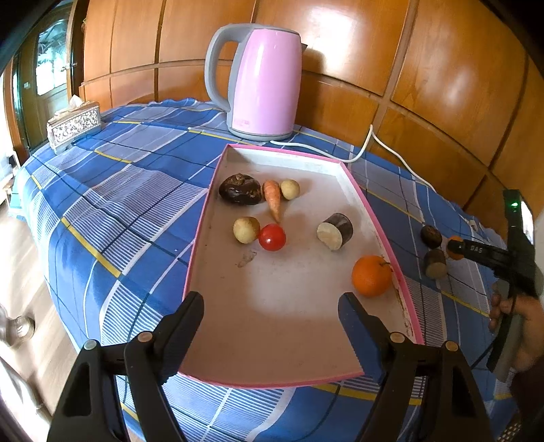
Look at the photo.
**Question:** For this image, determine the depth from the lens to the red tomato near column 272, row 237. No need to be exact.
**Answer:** 19 centimeters, roughly.

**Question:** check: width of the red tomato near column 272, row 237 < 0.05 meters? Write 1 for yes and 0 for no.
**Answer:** 1

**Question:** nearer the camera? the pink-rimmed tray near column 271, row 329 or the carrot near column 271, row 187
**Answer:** the pink-rimmed tray

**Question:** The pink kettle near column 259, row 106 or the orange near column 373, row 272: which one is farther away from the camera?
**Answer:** The more distant is the pink kettle.

